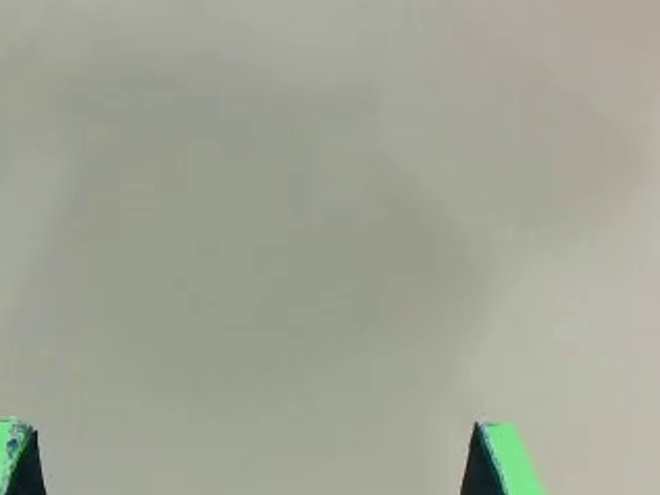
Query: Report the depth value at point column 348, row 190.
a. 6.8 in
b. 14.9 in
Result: b
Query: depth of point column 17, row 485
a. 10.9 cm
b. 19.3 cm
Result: a
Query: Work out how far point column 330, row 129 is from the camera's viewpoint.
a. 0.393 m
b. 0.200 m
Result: a
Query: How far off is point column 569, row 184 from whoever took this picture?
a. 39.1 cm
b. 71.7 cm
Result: a
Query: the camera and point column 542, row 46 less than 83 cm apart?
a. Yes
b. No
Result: a
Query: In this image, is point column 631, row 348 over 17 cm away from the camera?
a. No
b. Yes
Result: b
